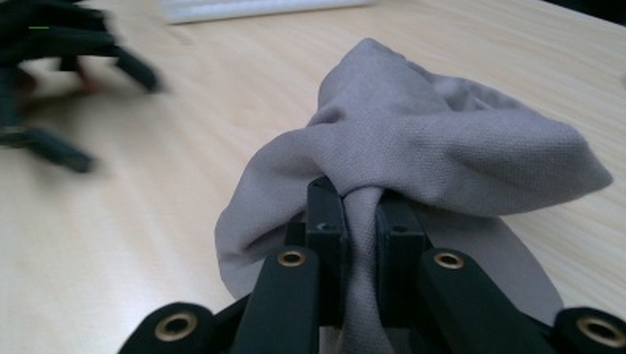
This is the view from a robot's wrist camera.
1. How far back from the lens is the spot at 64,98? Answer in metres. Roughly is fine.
0.31 metres
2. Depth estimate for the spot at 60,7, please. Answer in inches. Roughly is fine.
10 inches
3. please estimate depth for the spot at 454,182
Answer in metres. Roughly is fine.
0.09 metres
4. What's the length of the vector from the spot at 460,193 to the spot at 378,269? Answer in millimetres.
32 millimetres
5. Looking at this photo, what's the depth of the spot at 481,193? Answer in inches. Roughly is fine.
4 inches
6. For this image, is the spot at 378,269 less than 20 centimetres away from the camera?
yes
